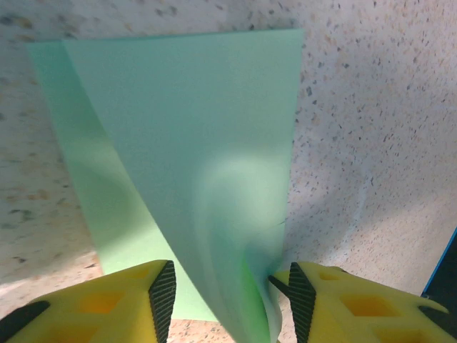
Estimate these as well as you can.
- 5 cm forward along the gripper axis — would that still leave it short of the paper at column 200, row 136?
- No
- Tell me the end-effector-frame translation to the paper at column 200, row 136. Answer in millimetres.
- Left 13 mm, then up 37 mm, then forward 33 mm
